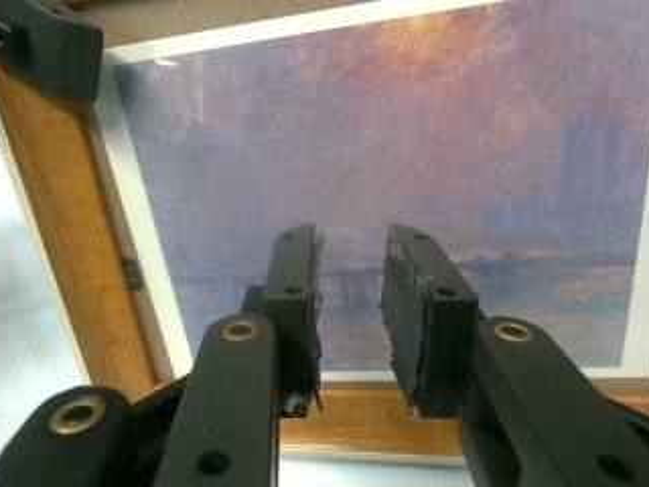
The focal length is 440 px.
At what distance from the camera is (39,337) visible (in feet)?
0.820

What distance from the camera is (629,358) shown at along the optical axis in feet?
0.502

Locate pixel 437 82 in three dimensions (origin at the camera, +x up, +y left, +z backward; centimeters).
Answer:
(4.0, -2.8, -10.9)

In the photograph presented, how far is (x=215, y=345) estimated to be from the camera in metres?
0.065

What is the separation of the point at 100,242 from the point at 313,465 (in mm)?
127

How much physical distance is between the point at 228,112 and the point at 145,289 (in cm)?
9.2

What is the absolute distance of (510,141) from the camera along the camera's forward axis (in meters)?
0.115

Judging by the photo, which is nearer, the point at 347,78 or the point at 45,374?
the point at 347,78

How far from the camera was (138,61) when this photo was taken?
0.142m

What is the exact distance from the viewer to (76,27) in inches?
4.94

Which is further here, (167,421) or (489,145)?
(489,145)

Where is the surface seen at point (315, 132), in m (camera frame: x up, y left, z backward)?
(0.034, 0.003, -0.134)

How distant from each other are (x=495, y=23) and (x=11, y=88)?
0.160 meters

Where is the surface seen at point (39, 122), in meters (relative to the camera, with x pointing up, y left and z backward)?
(0.045, 0.106, -0.159)

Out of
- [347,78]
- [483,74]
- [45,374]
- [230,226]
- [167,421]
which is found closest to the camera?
[167,421]

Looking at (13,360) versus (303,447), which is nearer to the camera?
(303,447)

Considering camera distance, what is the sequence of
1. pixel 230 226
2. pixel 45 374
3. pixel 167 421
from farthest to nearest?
1. pixel 45 374
2. pixel 230 226
3. pixel 167 421

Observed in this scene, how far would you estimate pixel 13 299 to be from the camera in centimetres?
27.6

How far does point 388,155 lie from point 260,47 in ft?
0.168

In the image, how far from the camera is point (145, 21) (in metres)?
0.148

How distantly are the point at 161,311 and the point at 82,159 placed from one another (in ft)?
0.232

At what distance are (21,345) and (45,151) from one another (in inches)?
5.67

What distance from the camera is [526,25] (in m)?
0.103
